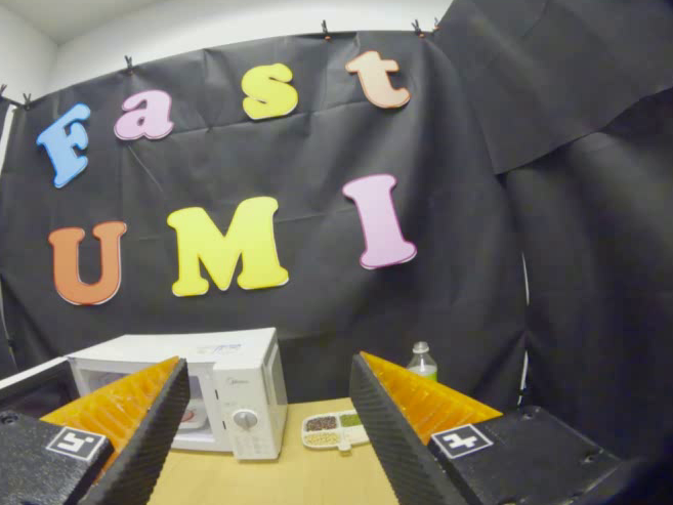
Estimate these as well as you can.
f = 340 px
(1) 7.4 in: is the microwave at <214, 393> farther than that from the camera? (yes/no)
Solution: Yes.
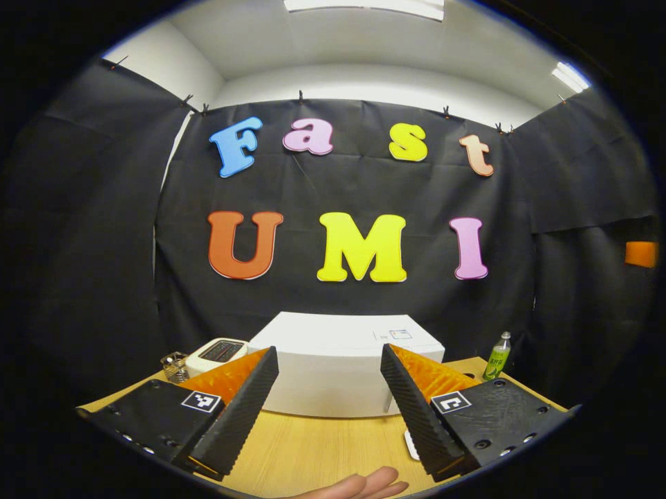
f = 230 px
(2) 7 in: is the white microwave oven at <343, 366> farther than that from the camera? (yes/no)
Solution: Yes.
